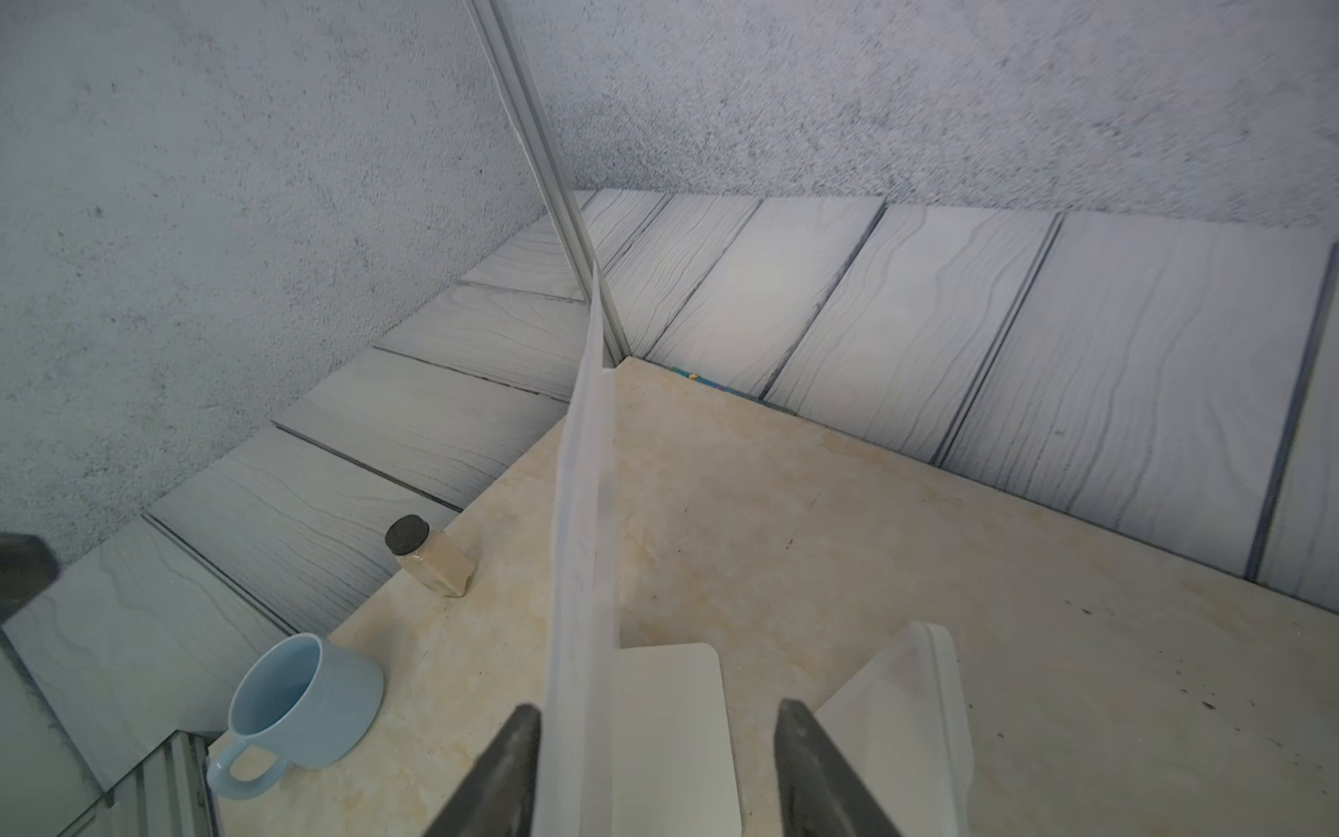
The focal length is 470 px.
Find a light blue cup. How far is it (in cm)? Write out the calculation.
Pixel: (304, 704)
Opposite edges: (233, 696), (346, 752)
Span in pixels = √((346 - 233)² + (752 - 696)²) = 126 px
Actual span ≈ 11.2 cm
Depth = focal length × actual span / span in pixels = 470 × 11.2 / 126 = 41.8 cm
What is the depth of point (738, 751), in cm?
37.4
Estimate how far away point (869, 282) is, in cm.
44.9
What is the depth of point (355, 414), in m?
0.557
